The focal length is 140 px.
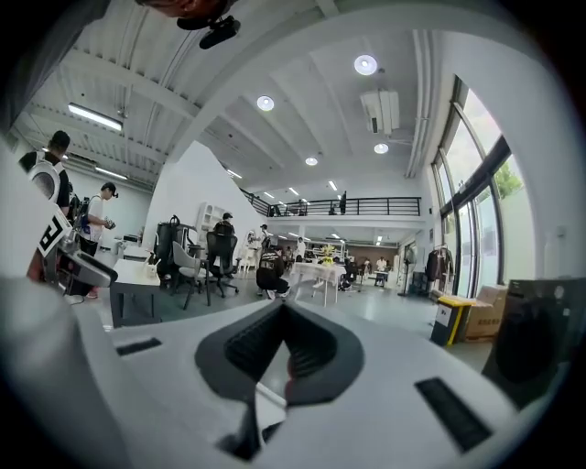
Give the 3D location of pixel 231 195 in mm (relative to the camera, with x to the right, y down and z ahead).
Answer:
(-1790, -1277, 4349)

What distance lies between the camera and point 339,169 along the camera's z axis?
5.935 meters

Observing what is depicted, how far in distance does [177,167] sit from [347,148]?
253.50 inches

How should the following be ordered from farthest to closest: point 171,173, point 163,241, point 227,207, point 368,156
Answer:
point 368,156 → point 227,207 → point 171,173 → point 163,241

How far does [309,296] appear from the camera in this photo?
9.159 ft

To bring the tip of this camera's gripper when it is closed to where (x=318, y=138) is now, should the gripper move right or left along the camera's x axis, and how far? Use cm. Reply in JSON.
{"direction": "right", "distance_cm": 144.3}

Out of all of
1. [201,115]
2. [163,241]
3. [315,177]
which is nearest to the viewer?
[201,115]

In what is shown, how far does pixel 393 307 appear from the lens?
222.5 centimetres

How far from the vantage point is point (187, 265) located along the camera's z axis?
1.381 m

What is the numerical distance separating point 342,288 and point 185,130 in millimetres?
4830

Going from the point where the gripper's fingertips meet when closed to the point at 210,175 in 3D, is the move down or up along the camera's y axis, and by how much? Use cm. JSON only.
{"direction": "up", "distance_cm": 176.4}

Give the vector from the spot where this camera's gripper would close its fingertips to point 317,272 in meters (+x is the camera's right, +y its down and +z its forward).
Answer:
(0.429, 0.454, 1.645)

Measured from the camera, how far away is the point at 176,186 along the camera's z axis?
2.574 meters

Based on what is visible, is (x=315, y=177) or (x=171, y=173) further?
(x=315, y=177)

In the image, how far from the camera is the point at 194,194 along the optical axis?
10.435ft

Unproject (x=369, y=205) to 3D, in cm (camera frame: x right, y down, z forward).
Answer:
(363.5, -121.8, 535.5)

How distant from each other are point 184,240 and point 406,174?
7809 mm

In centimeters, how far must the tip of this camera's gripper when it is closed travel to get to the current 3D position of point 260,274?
234.9

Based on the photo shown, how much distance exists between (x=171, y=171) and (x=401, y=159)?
7635 mm

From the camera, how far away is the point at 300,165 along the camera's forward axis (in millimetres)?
6965

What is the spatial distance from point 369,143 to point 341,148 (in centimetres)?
128.2

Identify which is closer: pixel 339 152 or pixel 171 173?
pixel 171 173

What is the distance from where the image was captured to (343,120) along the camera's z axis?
387.3cm

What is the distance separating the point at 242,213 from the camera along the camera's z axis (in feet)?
15.770

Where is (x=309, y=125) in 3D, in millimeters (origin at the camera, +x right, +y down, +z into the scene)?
(955, -4296, 4642)

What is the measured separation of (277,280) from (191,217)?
8.949ft

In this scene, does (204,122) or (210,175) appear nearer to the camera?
(204,122)
